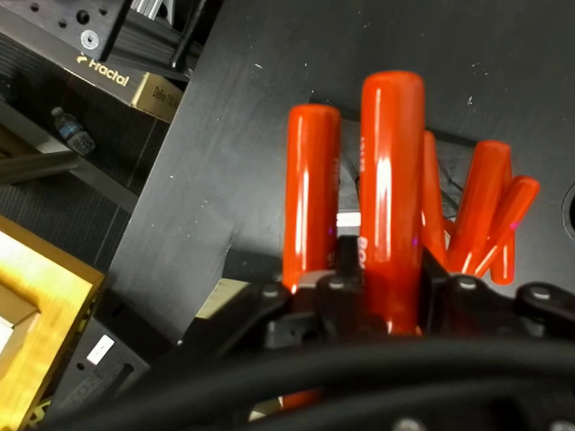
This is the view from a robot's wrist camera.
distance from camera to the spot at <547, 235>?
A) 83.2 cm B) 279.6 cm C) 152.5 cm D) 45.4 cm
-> D
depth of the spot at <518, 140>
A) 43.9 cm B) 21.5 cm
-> A
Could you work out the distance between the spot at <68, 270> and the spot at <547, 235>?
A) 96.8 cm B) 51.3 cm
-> B
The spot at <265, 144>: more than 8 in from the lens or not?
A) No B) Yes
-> B
